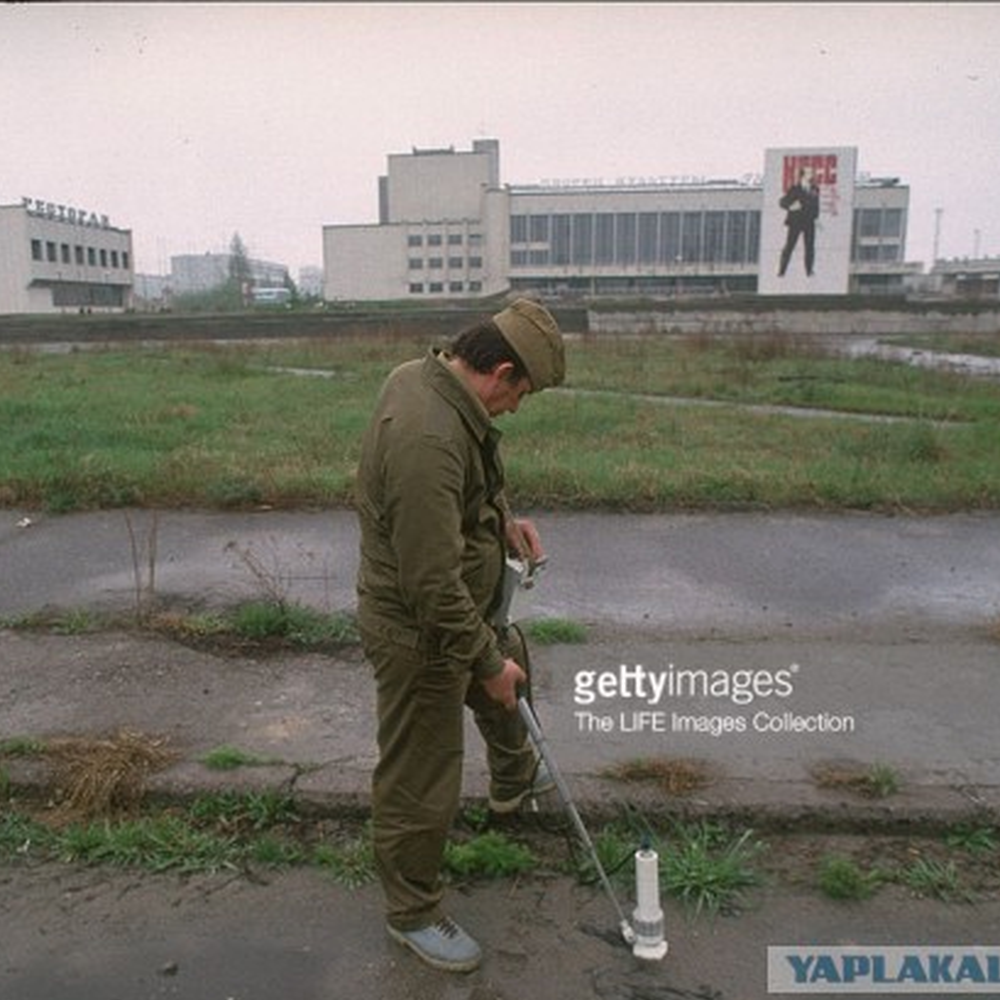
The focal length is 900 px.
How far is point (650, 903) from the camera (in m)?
2.516
